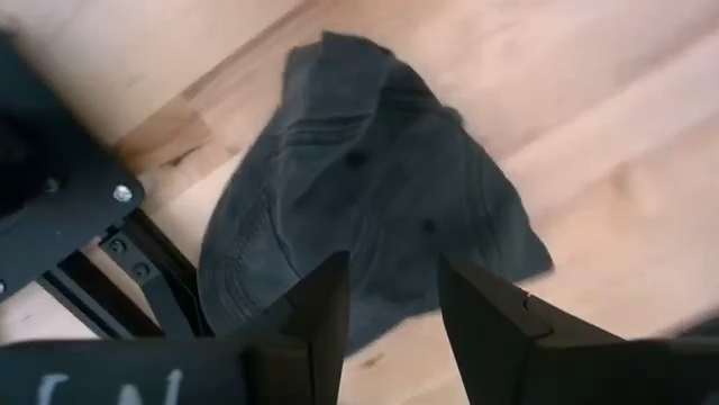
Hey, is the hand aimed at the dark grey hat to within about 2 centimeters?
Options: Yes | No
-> Yes
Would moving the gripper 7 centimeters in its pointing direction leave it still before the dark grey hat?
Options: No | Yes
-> Yes
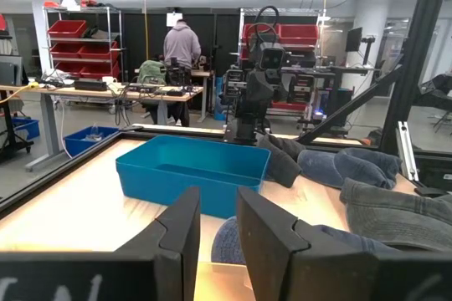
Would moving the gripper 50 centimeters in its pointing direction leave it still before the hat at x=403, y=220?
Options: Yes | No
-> No
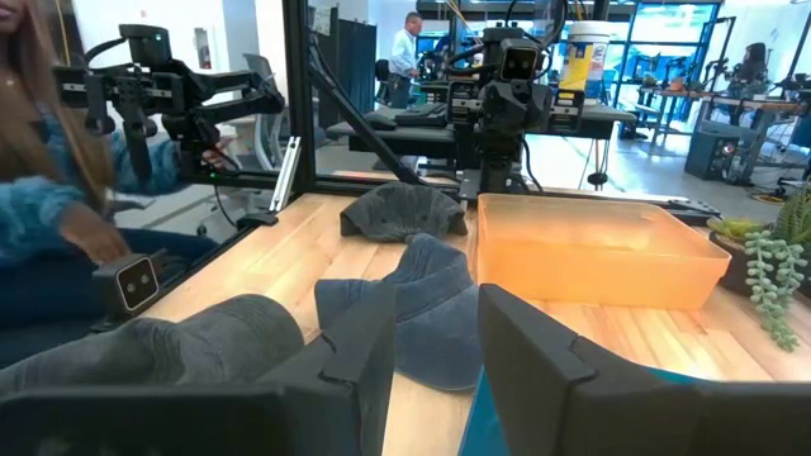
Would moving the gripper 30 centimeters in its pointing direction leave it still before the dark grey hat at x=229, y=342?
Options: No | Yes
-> No
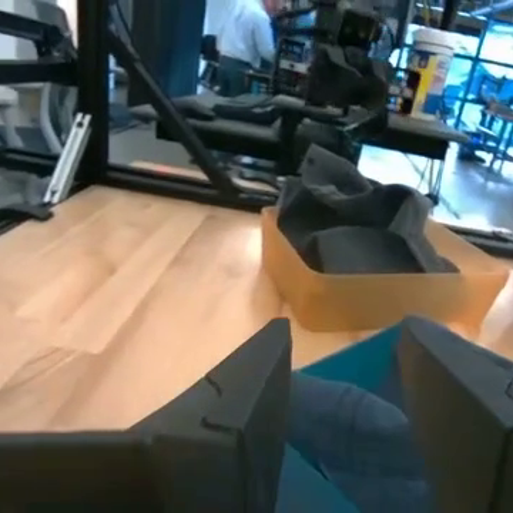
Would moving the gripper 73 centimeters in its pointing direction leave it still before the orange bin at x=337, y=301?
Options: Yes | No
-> No
